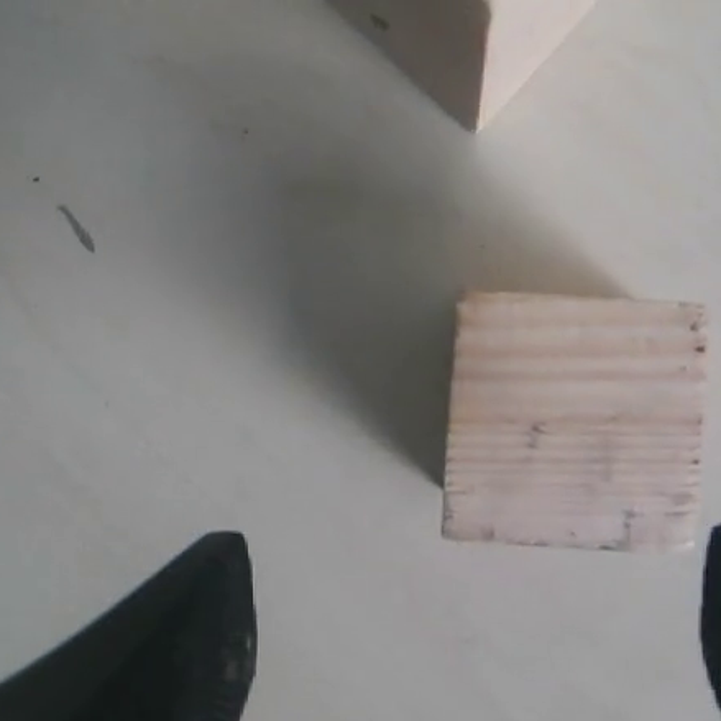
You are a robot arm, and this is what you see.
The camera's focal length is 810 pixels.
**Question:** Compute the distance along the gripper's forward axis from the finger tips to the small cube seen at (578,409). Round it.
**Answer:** 5 cm

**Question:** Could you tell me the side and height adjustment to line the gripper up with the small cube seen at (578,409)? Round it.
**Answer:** 2 cm right / 1 cm up

